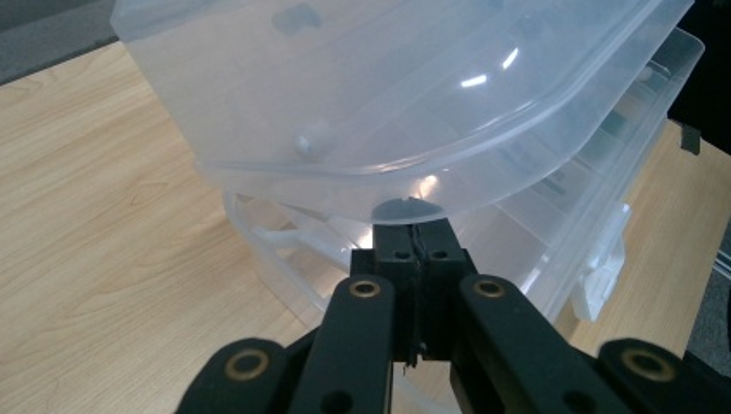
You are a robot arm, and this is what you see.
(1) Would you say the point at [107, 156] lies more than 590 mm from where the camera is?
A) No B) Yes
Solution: A)
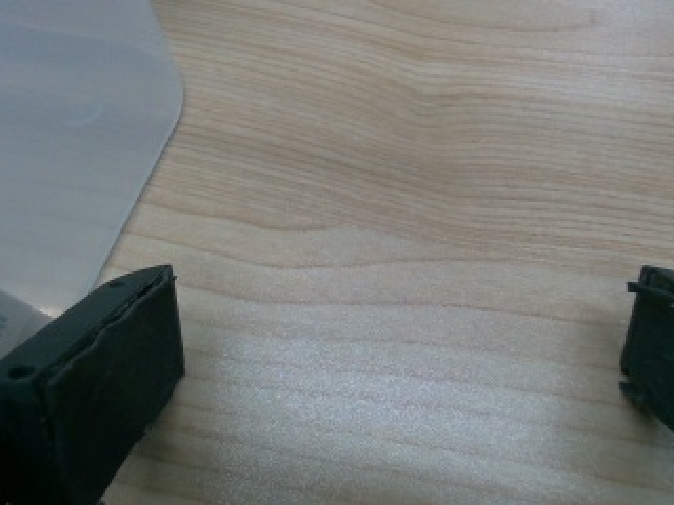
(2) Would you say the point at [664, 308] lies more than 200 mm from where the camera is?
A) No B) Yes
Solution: A)
